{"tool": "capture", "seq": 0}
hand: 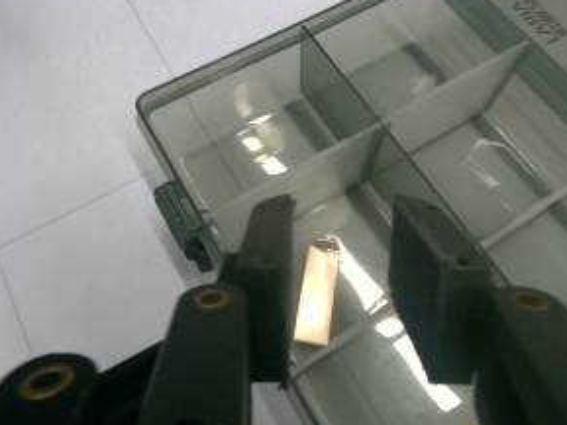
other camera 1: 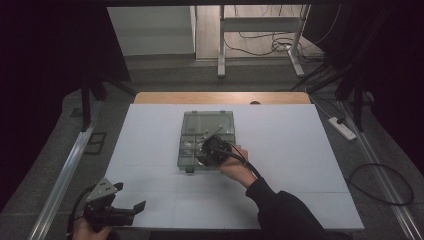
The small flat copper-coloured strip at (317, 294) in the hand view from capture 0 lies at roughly 0.149 meters from the camera.
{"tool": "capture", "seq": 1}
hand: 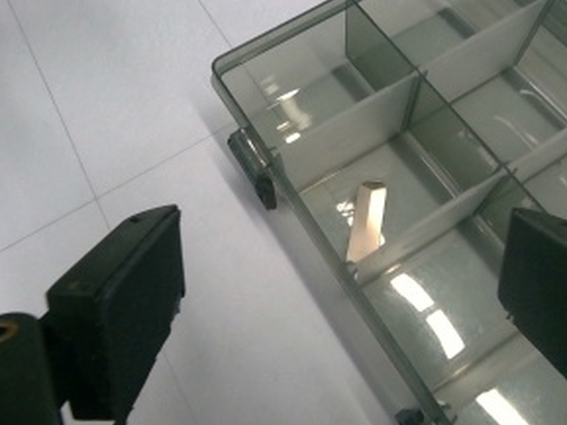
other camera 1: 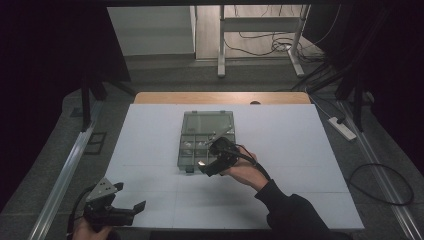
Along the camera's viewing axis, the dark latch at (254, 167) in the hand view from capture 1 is 0.157 meters out.
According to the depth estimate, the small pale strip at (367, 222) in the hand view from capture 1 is 0.173 meters from the camera.
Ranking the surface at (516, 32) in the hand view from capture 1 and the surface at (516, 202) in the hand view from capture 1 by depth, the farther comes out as the surface at (516, 32) in the hand view from capture 1.
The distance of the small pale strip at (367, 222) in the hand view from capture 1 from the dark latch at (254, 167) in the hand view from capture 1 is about 0.052 meters.
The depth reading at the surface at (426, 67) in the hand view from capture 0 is 0.192 meters.
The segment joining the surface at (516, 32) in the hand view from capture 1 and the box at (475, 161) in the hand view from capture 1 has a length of 0.064 meters.
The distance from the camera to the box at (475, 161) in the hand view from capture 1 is 0.151 meters.
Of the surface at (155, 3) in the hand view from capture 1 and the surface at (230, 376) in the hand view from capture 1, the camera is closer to the surface at (230, 376) in the hand view from capture 1.
